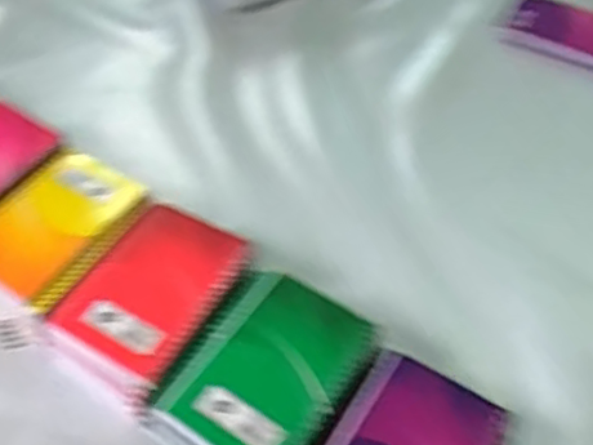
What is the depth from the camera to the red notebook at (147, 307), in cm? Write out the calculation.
Edges: (200, 220), (88, 369)
Physical span parallel to the image plane ≈ 12.8 cm
Span in the image = √((200 − 88)² + (369 − 220)²) = 186 px
Focal length ≈ 790 px
Depth = focal length × physical span / span in the image = 790 × 12.8 / 186 = 54.4 cm
